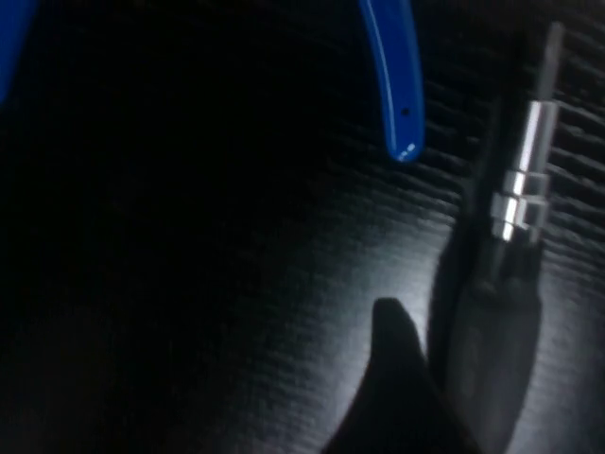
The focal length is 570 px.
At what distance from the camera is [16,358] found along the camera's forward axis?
15.0 centimetres

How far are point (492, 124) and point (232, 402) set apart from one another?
0.099 m

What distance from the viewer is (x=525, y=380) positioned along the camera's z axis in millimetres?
154

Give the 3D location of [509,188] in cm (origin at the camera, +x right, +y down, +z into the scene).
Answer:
(5.3, -1.1, 14.1)

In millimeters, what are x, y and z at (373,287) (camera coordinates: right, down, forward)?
(21, 14, 149)

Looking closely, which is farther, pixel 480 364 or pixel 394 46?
pixel 480 364

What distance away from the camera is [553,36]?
13.3cm

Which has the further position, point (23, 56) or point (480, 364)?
point (480, 364)

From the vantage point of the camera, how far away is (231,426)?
159mm

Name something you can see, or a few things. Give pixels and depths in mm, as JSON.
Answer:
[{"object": "black screwdriver", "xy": [515, 208], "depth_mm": 141}]

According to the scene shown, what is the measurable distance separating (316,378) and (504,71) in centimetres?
9.2

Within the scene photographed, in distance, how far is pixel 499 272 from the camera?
146 millimetres

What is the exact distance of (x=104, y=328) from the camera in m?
0.148

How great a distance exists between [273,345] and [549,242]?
76mm

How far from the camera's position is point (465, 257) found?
14.8 centimetres

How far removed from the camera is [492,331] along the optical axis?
0.149 m

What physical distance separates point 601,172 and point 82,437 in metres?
0.154
